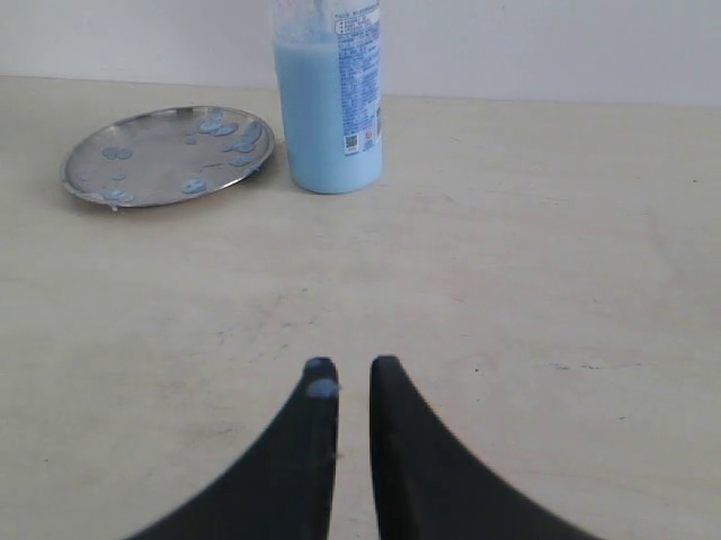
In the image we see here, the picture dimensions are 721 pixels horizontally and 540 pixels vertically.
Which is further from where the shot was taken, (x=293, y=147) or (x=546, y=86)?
(x=546, y=86)

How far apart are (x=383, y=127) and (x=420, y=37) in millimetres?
112

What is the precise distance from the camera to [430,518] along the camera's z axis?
63 mm

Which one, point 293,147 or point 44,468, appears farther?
point 293,147

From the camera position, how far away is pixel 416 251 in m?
0.42

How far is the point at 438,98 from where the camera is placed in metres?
0.64

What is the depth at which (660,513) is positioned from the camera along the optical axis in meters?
0.26

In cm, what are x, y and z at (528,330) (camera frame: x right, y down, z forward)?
(10.7, 5.3, 35.1)

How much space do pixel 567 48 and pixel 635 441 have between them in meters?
0.43

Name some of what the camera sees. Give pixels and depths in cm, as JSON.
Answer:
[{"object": "bottle", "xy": [331, 111], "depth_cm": 44.4}]

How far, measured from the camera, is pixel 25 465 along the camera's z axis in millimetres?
294

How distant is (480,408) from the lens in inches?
12.08

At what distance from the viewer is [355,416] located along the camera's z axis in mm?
104

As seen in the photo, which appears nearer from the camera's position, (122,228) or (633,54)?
(122,228)

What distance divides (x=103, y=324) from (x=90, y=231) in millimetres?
123

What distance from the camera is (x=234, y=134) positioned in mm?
590

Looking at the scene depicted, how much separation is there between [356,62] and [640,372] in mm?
289

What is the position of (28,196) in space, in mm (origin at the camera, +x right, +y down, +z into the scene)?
(-304, -46, 517)
